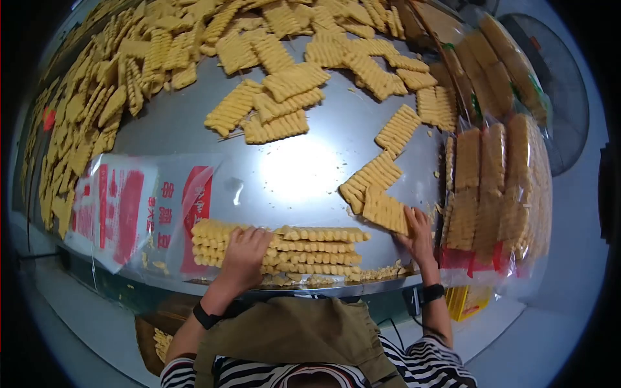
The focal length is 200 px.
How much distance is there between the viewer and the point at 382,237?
0.464 metres

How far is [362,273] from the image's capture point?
437mm

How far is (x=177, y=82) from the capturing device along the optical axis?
15.58 inches

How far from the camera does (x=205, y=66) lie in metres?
0.428

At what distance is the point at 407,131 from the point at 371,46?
1.037 ft

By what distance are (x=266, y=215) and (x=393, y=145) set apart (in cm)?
35.9

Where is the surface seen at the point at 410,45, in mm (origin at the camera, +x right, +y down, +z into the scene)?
(376, -565, 527)

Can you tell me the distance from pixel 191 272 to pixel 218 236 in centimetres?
14.7

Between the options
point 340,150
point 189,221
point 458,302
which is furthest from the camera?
point 458,302

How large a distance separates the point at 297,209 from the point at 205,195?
211 mm

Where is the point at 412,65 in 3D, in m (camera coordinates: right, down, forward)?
(0.325, -0.415, 0.481)

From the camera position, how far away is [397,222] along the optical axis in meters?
0.431

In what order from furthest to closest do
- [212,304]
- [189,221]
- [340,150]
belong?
[340,150] > [189,221] > [212,304]

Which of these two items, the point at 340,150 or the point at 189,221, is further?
the point at 340,150

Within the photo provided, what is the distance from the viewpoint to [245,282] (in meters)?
0.291

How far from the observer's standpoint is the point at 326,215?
0.445m

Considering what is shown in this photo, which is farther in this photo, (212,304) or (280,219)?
(280,219)

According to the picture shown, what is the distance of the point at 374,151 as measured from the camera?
0.477 m

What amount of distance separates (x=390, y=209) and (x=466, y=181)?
0.794 ft

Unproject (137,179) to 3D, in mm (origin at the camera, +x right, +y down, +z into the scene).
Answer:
(-461, -38, 376)

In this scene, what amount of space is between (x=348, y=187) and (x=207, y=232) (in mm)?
309

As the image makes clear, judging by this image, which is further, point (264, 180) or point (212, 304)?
point (264, 180)

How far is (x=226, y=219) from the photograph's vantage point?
41.4 cm
